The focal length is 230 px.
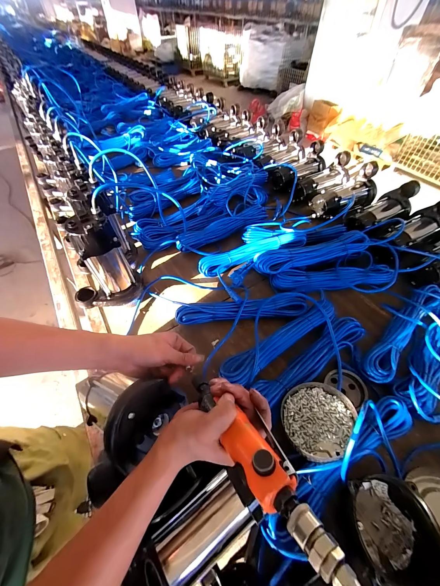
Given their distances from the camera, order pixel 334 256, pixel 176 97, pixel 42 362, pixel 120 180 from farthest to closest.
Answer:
pixel 176 97 > pixel 120 180 > pixel 334 256 > pixel 42 362

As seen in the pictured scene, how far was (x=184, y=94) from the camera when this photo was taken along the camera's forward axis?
1.790 m

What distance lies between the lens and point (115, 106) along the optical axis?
5.661ft

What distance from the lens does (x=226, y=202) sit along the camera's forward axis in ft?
2.991

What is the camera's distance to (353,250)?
0.717 metres

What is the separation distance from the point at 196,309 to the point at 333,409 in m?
0.375

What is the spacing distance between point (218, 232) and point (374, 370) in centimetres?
61.5

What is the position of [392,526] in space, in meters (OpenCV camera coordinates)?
(0.286, 0.386, 0.387)

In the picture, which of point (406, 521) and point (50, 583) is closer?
point (50, 583)

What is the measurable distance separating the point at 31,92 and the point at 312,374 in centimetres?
175.5

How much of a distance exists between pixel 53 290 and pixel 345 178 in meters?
1.166

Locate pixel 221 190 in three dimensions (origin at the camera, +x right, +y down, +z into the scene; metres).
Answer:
(0.007, -0.407, 0.926)

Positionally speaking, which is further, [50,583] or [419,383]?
[419,383]

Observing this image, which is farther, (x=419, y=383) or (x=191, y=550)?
(x=419, y=383)

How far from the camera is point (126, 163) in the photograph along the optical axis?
122.5cm

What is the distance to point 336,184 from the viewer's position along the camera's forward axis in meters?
0.985

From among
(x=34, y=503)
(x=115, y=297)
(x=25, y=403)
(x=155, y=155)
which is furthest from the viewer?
(x=25, y=403)

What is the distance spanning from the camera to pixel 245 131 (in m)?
1.338

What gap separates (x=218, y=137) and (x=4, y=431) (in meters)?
1.484

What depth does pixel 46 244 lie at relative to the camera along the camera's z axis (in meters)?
0.866

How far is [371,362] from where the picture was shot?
1.752 feet

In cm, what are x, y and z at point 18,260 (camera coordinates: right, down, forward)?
(-174.8, -28.1, 203.1)

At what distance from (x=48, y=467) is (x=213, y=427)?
16.86 inches
